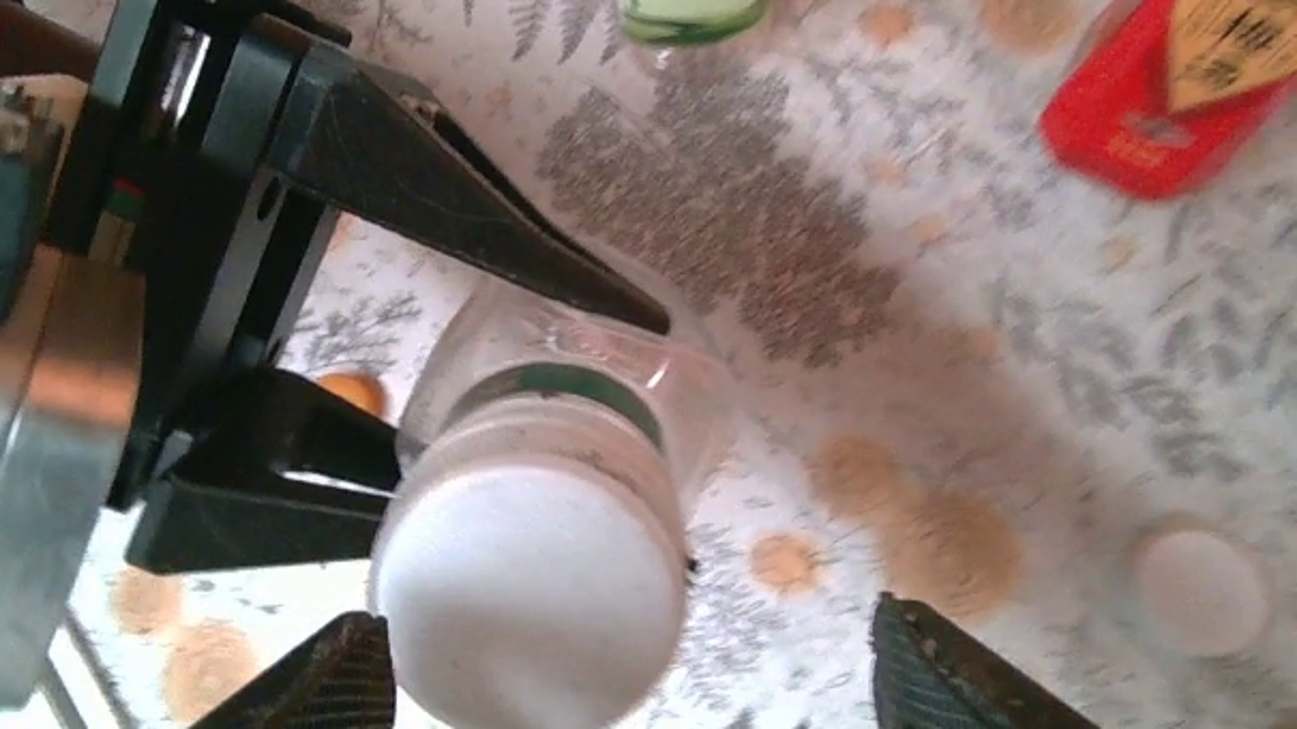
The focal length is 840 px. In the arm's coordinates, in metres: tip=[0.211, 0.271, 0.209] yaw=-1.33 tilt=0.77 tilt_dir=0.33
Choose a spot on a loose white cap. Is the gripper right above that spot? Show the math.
Loose white cap: at (1199, 584)
Going straight down, the gripper lands at: (634, 646)
Gap right in the image: about 0.168 m
Gap up in the image: about 0.011 m
Image right, in the arm's axes = (cos(yaw), sin(yaw)) = (cos(-1.33), sin(-1.33)) = (0.238, -0.971)
Image up, in the arm's axes = (-sin(yaw), cos(yaw)) = (0.971, 0.238)
Move = gap right * image right + gap up * image up = 0.168 * (0.238, -0.971) + 0.011 * (0.971, 0.238) = (0.051, -0.161) m
Target = tip + move = (0.211, 0.271) + (0.051, -0.161) = (0.262, 0.110) m
Length of the move = sqrt(0.051^2 + (-0.161)^2) = 0.169 m
Lined up (within 0.02 m)? 0.169 >= 0.02, so no
